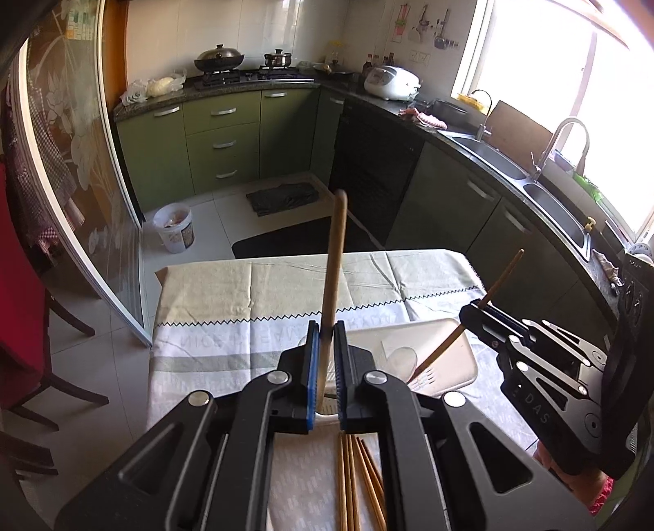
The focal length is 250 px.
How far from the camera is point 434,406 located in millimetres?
69

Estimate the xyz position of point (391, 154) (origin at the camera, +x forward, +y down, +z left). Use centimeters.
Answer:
(107.8, -53.9, -31.4)

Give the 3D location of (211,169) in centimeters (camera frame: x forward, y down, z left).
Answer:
(140.5, -63.0, 72.4)

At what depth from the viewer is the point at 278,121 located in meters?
1.385

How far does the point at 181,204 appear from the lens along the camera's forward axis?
4.099 feet

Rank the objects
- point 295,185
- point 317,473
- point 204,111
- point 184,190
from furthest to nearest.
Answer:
point 295,185 > point 184,190 > point 204,111 > point 317,473

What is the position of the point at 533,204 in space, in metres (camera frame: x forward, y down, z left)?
(0.626, -0.219, -0.719)

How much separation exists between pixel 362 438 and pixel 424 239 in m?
1.000

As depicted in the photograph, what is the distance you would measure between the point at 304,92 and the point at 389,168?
0.778 meters

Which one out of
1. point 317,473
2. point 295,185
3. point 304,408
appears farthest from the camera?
point 295,185

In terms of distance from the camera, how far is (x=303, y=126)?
4.928 ft

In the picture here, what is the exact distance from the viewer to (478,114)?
3.386 ft

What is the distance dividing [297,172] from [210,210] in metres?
0.710

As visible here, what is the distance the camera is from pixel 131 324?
0.752 meters

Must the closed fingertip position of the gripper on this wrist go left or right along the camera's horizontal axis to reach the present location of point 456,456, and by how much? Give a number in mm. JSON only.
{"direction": "right", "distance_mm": 34}

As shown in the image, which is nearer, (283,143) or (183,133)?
(183,133)

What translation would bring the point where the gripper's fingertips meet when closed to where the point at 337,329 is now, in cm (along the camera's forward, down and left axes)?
(-1.6, -0.7, -0.6)

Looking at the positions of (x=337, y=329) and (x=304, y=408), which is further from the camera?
(x=337, y=329)

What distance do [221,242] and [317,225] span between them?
594 millimetres

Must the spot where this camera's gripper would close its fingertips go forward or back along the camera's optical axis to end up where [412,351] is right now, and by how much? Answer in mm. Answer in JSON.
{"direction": "forward", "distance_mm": 48}

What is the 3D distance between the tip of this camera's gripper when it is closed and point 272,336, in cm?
22.3

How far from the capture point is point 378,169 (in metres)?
1.197

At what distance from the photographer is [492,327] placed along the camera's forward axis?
0.139 metres

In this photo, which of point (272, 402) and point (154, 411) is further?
point (154, 411)

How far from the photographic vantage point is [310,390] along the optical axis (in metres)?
0.076

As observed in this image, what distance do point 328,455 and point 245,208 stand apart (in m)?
1.573

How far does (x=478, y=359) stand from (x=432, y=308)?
123mm
